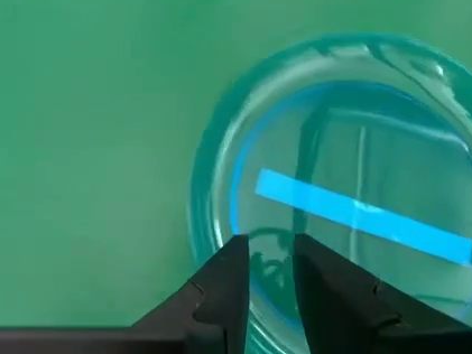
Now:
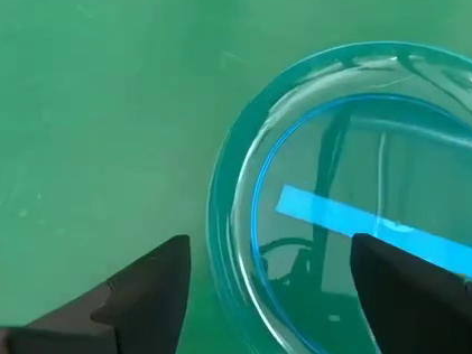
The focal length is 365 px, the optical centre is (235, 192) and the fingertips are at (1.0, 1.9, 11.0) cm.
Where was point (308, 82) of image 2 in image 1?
[287, 72]
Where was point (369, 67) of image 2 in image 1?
[342, 56]
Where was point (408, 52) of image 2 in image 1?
[378, 42]
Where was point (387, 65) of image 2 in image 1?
[359, 54]
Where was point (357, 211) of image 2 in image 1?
[334, 195]
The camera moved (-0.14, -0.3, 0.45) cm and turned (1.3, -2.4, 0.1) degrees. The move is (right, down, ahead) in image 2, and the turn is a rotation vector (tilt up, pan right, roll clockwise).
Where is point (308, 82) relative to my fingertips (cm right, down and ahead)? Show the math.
In image 1: (287, 72)
Lens distortion: small
Without the rotation = (287, 72) rotated by (-1.3, 2.4, -0.1) degrees = (302, 80)
Parallax in x = 302 - 308 = -6 px, too small to triangulate
Depth ~ 15.8 cm
Right of the camera = (x - centre x) * depth / focal length = (308 - 235) * 15.8 / 365 = 3.2 cm
Down from the camera = (y - centre y) * depth / focal length = (82 - 192) * 15.8 / 365 = -4.8 cm
Offset = (right, down, depth) - fingertips = (3.2, -4.8, 15.8) - (1.0, 1.9, 11.0) = (2.2, -6.7, 4.8) cm
Between the fingers? no
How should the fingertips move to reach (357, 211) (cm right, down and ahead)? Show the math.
In image 1: (334, 195)
Lens distortion: small
Without the rotation = (334, 195) rotated by (-1.3, 2.4, -0.1) degrees = (351, 203)
Parallax in y = 203 - 211 = -8 px, too small to triangulate
Depth ~ 15.0 cm
Right of the camera = (x - centre x) * depth / focal length = (357 - 235) * 15.0 / 365 = 5.0 cm
Down from the camera = (y - centre y) * depth / focal length = (211 - 192) * 15.0 / 365 = 0.8 cm
Offset = (right, down, depth) - fingertips = (5.0, 0.8, 15.0) - (1.0, 1.9, 11.0) = (4.0, -1.1, 4.0) cm
Between the fingers? no
